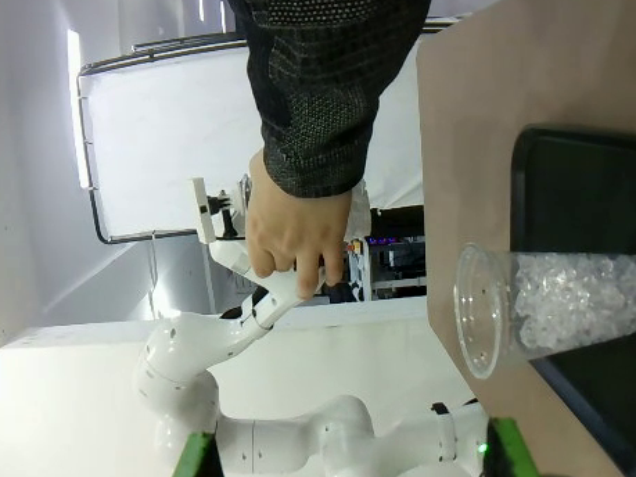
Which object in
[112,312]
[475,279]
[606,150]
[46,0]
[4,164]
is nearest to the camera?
[475,279]

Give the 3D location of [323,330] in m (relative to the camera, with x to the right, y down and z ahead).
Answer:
(0.022, 0.357, 1.896)

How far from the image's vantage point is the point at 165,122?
2.326 meters

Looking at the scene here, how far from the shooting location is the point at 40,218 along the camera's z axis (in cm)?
244.9

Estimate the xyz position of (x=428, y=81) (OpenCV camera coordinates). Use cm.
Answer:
(20.3, -29.3, 87.1)

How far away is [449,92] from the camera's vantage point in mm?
760

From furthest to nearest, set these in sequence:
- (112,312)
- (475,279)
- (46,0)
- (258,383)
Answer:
(112,312)
(46,0)
(258,383)
(475,279)

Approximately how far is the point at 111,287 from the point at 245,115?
1788 millimetres

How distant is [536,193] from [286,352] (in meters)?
1.526

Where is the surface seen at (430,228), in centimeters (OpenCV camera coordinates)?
(22.0, -2.2, 95.5)

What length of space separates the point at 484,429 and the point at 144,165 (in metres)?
2.036

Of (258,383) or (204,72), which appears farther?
(204,72)

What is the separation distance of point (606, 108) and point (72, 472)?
239.9 centimetres

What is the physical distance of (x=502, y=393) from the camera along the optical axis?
63.8 cm

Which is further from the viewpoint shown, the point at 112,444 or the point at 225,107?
the point at 225,107

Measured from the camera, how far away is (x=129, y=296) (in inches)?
144.72

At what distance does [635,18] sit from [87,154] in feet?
8.175

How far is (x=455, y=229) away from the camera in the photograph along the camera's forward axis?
2.660 feet

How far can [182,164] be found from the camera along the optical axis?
7.717 ft

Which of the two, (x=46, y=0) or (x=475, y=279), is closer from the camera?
(x=475, y=279)

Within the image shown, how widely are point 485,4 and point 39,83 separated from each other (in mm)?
2499

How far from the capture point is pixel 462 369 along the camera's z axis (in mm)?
823

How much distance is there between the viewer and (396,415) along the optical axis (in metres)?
1.948
